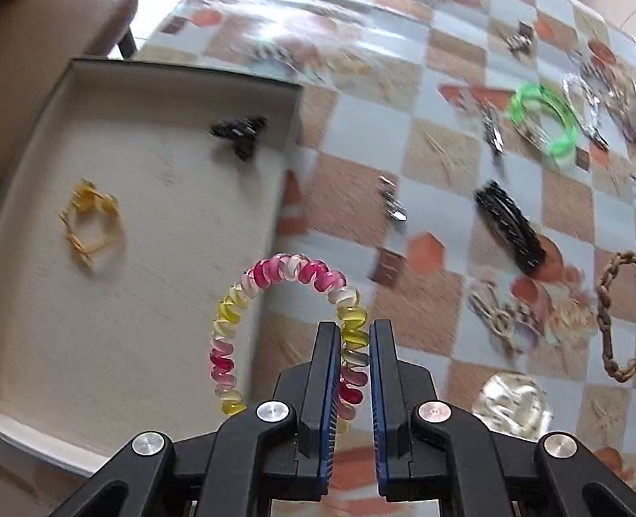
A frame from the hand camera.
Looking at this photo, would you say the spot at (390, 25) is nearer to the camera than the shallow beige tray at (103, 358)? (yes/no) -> no
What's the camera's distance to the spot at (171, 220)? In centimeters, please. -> Estimated at 28.9 centimeters.
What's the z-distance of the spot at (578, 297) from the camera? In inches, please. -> Approximately 12.6 inches.
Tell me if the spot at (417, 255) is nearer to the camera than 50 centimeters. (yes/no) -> yes
